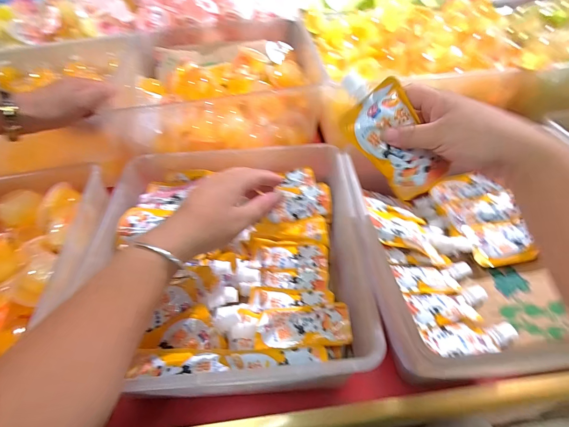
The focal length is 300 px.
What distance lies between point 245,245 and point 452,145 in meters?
0.292

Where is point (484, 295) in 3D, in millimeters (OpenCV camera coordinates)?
(244, 101, 372)

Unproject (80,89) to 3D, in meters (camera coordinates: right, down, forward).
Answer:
(-0.235, -0.142, 0.350)

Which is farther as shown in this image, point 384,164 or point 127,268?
point 384,164

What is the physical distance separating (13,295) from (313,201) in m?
0.350

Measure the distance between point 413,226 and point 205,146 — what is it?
1.037ft

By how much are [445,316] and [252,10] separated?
60.4cm

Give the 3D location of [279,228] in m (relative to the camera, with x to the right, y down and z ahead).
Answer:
(-0.008, 0.021, 0.438)

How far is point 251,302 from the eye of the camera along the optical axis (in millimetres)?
383

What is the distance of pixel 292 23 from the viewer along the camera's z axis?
57.6 centimetres

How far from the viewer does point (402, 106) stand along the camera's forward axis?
27.5 centimetres

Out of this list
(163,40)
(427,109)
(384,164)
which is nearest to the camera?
(427,109)

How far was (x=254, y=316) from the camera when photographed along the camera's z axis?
1.178 ft

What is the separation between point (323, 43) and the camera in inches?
20.96

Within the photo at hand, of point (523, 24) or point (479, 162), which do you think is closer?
point (479, 162)

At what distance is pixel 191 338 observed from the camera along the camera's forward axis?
12.68 inches

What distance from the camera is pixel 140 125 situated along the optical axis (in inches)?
16.72

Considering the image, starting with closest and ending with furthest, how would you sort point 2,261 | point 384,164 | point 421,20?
point 384,164, point 2,261, point 421,20

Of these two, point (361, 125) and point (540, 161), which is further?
point (361, 125)

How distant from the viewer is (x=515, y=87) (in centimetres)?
43.4

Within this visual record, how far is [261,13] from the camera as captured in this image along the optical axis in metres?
0.581

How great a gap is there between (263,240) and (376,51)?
0.372m

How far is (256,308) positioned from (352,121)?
0.793ft
